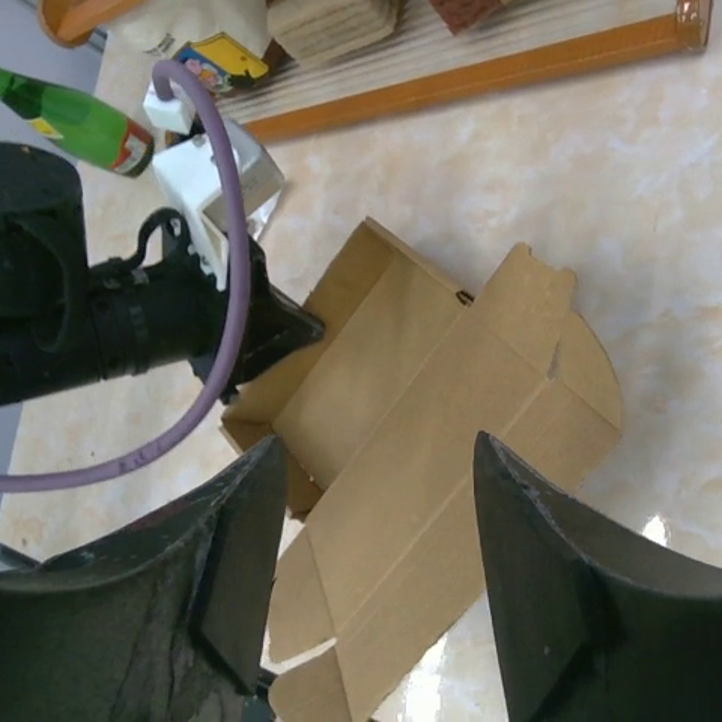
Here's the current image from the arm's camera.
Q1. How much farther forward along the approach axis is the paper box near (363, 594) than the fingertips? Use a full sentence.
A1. Only counting the approach direction, the paper box near (363, 594) is forward of the fingertip plane by 0.017 meters.

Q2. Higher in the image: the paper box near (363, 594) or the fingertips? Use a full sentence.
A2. The fingertips are higher in the image.

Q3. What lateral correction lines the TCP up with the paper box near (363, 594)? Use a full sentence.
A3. The side-to-side move that centers the gripper on the paper box near (363, 594) is 0.012 meters left.

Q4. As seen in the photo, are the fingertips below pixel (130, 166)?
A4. Yes.

